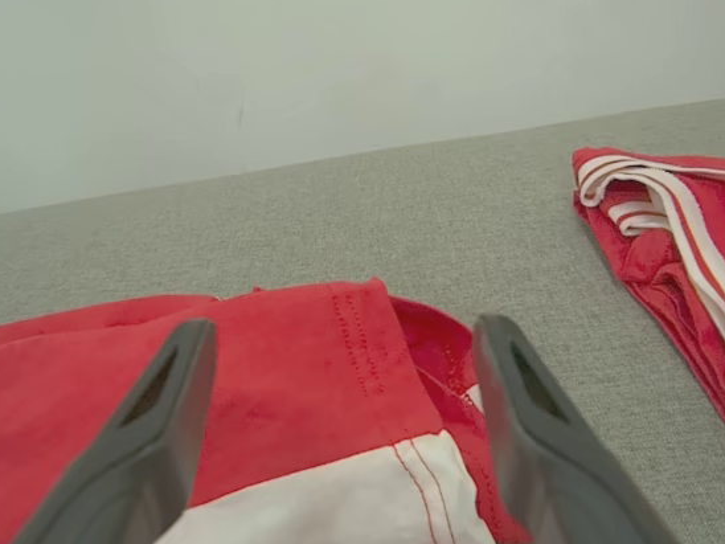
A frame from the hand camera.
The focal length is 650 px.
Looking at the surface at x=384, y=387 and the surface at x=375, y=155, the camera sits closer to the surface at x=384, y=387.
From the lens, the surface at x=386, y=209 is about 37.8 cm away.
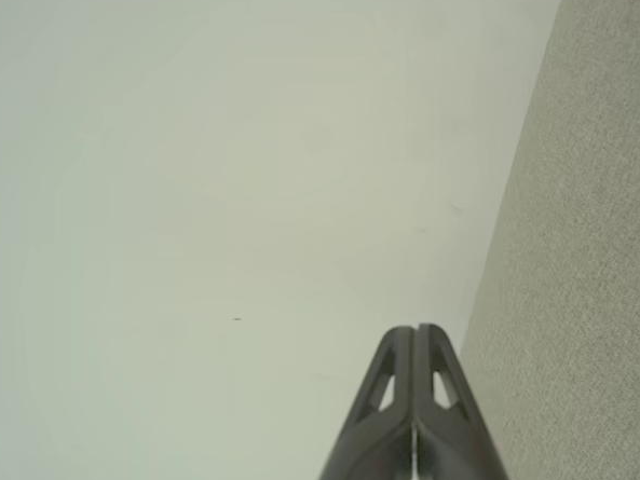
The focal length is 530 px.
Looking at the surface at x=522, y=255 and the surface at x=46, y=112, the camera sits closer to the surface at x=522, y=255.
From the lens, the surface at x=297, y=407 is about 71.3 cm away.
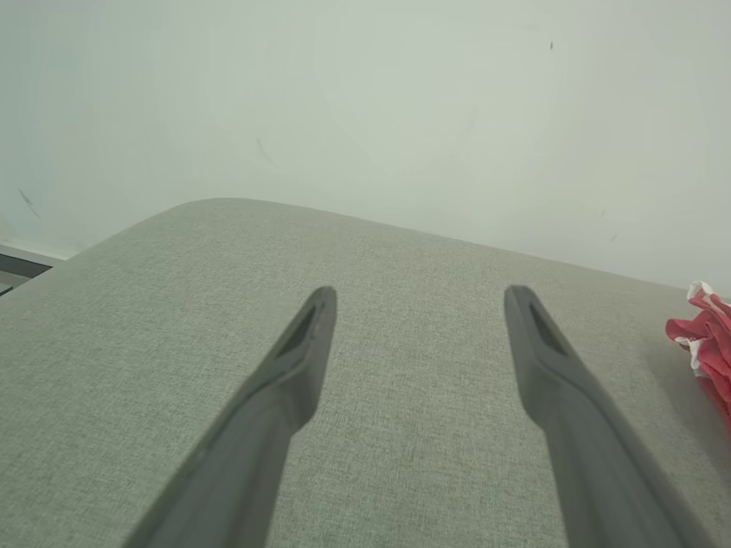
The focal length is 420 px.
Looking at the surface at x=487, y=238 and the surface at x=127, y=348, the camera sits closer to the surface at x=127, y=348.
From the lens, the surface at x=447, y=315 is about 34.2 cm away.
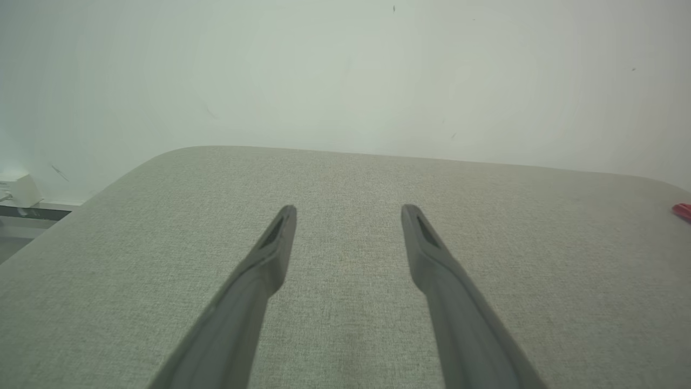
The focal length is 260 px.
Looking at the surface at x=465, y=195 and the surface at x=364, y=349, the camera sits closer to the surface at x=364, y=349.
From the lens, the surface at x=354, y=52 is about 55.2 cm away.
